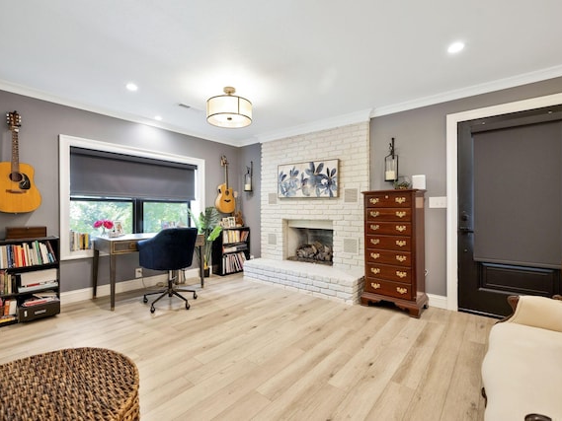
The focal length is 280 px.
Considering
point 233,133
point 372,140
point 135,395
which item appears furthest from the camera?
point 233,133

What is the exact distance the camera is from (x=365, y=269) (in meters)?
3.20

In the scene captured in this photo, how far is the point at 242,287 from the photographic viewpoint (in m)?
3.89

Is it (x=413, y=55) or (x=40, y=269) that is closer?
(x=413, y=55)

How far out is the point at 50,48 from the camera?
2169 mm

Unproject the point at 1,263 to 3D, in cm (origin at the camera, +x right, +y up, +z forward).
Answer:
(-262, -50, 258)

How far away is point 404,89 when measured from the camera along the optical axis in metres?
2.93

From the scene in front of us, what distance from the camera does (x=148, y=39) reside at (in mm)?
2045

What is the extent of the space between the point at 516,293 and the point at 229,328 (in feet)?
9.21

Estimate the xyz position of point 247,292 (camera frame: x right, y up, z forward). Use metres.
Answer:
(-0.45, -1.09, 3.66)

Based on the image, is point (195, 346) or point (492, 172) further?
point (492, 172)

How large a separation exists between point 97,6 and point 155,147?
2.41 m

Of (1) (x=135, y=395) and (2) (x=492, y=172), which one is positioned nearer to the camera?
(1) (x=135, y=395)

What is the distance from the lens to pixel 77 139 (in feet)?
10.7

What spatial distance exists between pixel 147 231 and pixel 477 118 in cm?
436

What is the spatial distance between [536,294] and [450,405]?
183 centimetres

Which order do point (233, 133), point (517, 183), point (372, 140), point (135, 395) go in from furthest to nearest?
1. point (233, 133)
2. point (372, 140)
3. point (517, 183)
4. point (135, 395)

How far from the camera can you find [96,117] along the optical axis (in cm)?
341

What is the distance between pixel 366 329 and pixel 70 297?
3.32 meters

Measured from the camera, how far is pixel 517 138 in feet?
8.72

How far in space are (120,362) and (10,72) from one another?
9.74 ft

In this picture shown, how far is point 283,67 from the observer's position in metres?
2.46

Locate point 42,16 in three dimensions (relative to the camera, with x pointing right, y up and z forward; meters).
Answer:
(-1.56, 1.28, 1.81)
